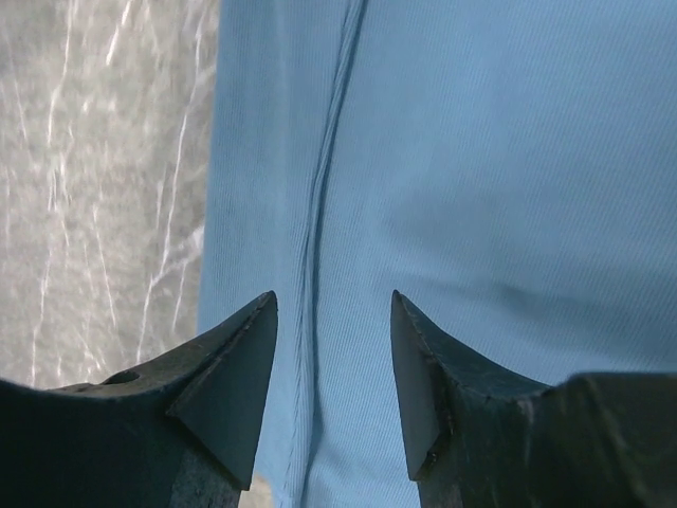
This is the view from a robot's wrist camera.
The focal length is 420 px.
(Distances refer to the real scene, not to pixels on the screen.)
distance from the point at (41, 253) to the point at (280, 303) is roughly 10.6in
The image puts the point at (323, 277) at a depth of 8.7in.
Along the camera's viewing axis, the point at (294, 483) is 10.6in out.
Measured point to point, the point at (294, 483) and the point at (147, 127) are 9.8in apart.
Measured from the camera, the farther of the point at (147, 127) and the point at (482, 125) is the point at (147, 127).
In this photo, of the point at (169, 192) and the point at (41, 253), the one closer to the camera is the point at (169, 192).
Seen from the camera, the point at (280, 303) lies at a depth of 9.4in.
